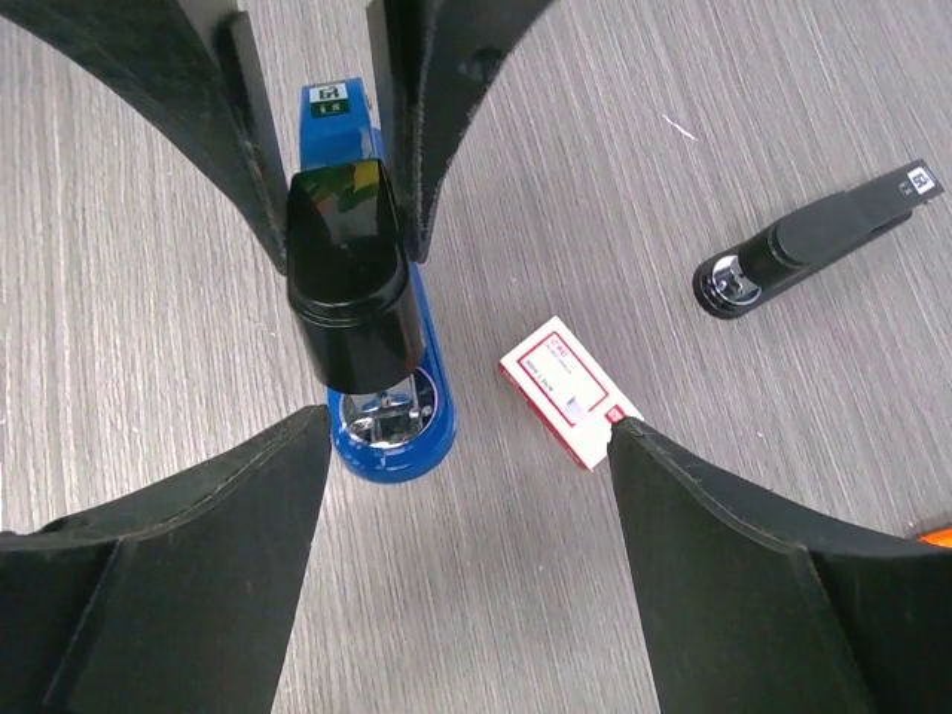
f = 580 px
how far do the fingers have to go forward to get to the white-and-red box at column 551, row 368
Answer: 9.9 cm
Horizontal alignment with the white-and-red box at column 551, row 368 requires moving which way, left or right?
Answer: right
